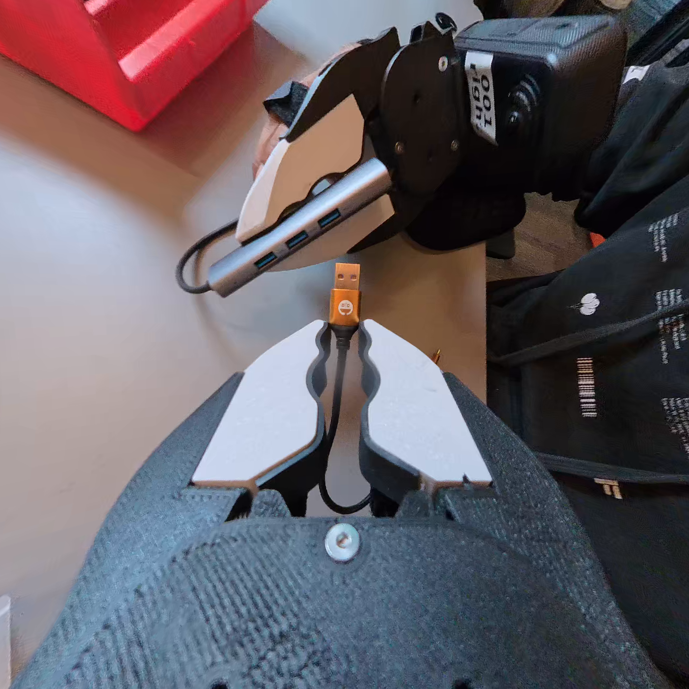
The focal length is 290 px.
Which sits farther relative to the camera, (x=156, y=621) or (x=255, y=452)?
(x=255, y=452)

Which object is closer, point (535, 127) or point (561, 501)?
point (561, 501)

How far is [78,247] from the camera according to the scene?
19.8 cm

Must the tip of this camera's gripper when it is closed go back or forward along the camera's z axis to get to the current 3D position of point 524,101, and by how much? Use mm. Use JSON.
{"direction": "back", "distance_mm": 27}

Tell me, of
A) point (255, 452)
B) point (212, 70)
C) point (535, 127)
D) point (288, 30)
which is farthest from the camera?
point (288, 30)

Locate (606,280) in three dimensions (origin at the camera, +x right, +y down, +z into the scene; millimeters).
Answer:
(222, -54, 244)

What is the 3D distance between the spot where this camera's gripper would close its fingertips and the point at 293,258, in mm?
63

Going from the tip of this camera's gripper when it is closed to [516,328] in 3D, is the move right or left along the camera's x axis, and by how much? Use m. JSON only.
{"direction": "right", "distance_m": 0.179}

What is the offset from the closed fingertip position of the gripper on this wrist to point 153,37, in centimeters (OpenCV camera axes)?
(-12.6, -19.3, 4.7)

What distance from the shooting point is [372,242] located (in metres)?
0.194

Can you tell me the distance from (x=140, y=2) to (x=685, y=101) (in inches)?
18.85

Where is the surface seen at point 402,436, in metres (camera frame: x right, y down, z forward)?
(0.015, 0.023, 0.074)

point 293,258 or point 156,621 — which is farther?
point 293,258

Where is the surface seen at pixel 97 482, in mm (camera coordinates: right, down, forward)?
(-150, 84, 175)

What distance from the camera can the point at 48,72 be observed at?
0.659 feet

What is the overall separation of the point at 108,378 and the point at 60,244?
0.098 meters

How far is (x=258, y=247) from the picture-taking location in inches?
6.08

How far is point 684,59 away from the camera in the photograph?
24.5 cm

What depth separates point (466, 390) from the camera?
0.290 ft

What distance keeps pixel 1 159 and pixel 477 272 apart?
1.301 ft

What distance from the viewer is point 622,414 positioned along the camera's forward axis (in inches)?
8.47

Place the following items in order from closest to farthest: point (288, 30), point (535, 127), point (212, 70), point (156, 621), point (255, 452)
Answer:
1. point (156, 621)
2. point (255, 452)
3. point (535, 127)
4. point (212, 70)
5. point (288, 30)

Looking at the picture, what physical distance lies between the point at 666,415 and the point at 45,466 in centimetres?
39.6

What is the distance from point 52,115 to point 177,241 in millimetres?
123

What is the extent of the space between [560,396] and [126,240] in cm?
36.3

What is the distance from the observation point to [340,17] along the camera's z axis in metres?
0.328

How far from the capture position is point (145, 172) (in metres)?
0.223
